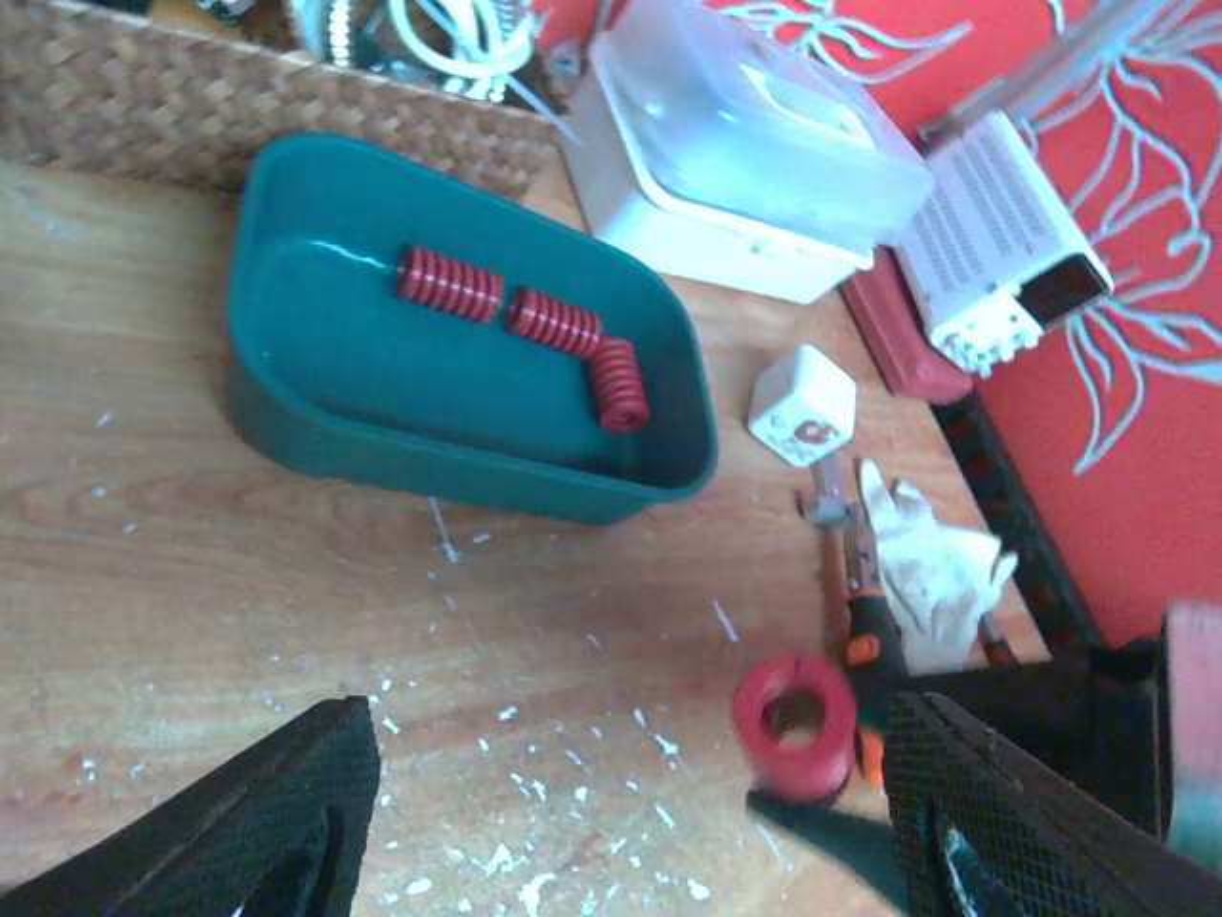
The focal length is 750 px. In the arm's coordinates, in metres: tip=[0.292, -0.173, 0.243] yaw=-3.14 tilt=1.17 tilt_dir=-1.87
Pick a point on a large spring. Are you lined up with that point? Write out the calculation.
Large spring: pixel (440, 281)
Where the gripper would land, going straight down: (245, 896)
Error right in the image ≈ 0.010 m
Error up in the image ≈ 0.282 m
Image right, in the arm's axes = (cos(yaw), sin(yaw)) = (cos(-3.14), sin(-3.14)) = (-1.000, -0.002)
Image up, in the arm's axes = (-sin(yaw), cos(yaw)) = (0.002, -1.000)
Move = error right * image right + error up * image up = 0.010 * (-1.000, -0.002) + 0.282 * (0.002, -1.000) = (-0.009, -0.282) m
Target = tip + move = (0.292, -0.173) + (-0.009, -0.282) = (0.283, -0.455) m
Length of the move = sqrt((-0.009)^2 + (-0.282)^2) = 0.282 m
Lined up (within 0.02 m)? 0.282 >= 0.02, so no
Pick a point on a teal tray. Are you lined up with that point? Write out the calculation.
Teal tray: pixel (367, 386)
Where the gripper would land, going straight down: (245, 896)
Error right in the image ≈ -0.007 m (as if seen from straight overhead; perspective puts the point's pixel right of the landing spot)
Error up in the image ≈ 0.219 m
Image right, in the arm's axes = (cos(yaw), sin(yaw)) = (cos(-3.14), sin(-3.14)) = (-1.000, -0.002)
Image up, in the arm's axes = (-sin(yaw), cos(yaw)) = (0.002, -1.000)
Move = error right * image right + error up * image up = -0.007 * (-1.000, -0.002) + 0.219 * (0.002, -1.000) = (0.007, -0.219) m
Target = tip + move = (0.292, -0.173) + (0.007, -0.219) = (0.299, -0.392) m
Length of the move = sqrt(0.007^2 + (-0.219)^2) = 0.219 m
Lined up (within 0.02 m)? 0.219 >= 0.02, so no
